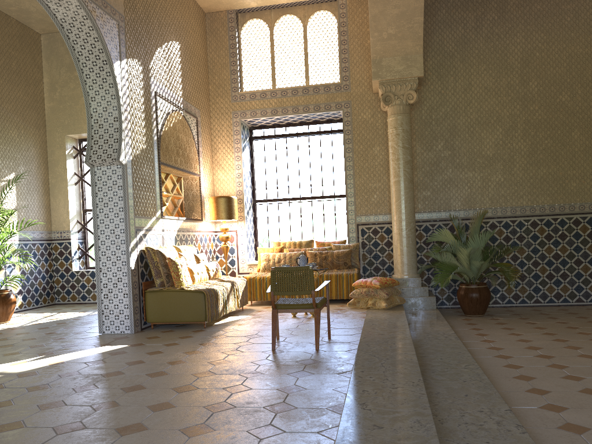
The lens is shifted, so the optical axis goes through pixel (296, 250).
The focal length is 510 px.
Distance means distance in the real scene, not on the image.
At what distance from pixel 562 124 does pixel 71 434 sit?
12783mm

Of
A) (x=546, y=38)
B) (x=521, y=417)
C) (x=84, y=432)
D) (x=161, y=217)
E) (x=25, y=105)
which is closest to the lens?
(x=84, y=432)

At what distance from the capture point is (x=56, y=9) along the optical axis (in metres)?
8.36

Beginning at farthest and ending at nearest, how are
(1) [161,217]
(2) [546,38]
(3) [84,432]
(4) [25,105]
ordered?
(4) [25,105] > (2) [546,38] > (1) [161,217] > (3) [84,432]

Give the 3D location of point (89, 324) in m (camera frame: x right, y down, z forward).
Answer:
(-4.38, 1.57, 10.84)

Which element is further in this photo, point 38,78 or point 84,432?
point 38,78

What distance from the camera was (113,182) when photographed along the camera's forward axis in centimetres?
938

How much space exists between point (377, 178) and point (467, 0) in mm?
5004

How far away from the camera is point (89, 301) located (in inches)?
591

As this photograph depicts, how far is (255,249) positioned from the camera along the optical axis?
15085 millimetres

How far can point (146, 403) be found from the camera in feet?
17.0

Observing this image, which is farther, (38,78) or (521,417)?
(38,78)

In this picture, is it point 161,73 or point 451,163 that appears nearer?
point 161,73

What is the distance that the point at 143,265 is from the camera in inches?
392

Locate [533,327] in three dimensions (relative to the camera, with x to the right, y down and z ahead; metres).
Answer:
(4.73, 1.53, 10.21)

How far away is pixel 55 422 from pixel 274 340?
336 centimetres

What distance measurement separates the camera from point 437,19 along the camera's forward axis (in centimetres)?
1313

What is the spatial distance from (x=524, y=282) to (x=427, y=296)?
9.10 feet

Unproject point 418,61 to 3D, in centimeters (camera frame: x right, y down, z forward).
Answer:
(292, -449, 1216)

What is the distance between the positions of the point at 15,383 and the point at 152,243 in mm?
4548

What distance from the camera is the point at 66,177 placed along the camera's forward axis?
15.0 meters

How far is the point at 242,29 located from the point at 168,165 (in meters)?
5.42

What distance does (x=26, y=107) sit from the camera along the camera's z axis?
14.3 metres
